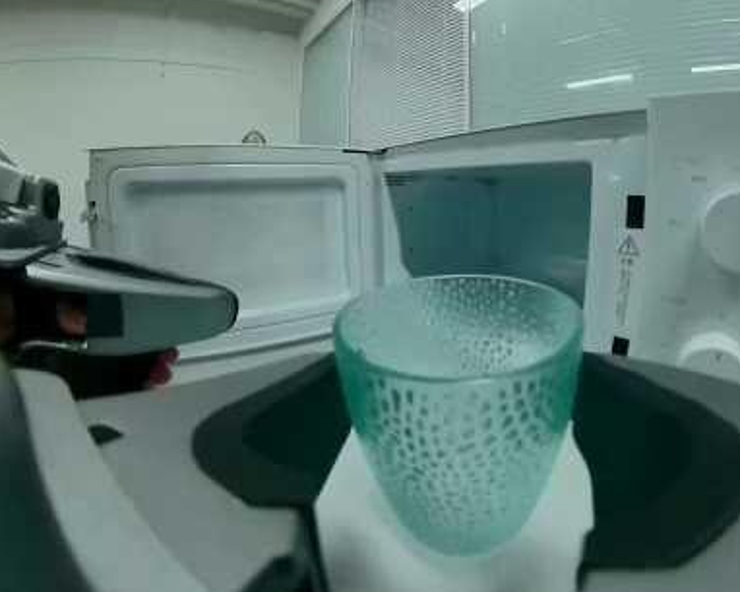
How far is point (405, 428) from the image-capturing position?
0.221ft

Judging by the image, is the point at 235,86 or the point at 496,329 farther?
the point at 235,86

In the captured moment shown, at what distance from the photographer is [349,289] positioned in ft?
1.371

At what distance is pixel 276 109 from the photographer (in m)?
2.577

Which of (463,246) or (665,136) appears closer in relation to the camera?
(665,136)

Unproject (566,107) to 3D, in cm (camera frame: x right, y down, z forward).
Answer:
(58.4, -56.4, 62.7)

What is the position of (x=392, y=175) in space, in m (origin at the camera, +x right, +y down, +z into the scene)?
(0.025, -0.162, 0.376)

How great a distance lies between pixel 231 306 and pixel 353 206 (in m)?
0.247

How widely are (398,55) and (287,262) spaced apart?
4.949ft

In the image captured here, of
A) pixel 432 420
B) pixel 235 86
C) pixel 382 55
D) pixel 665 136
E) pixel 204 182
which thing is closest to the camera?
pixel 432 420

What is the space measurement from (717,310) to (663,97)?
119 mm

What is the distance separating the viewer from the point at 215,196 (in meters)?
0.325

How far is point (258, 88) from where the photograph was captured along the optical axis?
2.457 m

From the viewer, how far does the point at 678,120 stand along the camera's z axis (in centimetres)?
7.3

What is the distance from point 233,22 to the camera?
2.129m

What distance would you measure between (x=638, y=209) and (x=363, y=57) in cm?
204.1

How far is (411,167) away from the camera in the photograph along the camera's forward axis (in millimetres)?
318

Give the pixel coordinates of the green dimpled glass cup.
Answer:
[460,409]
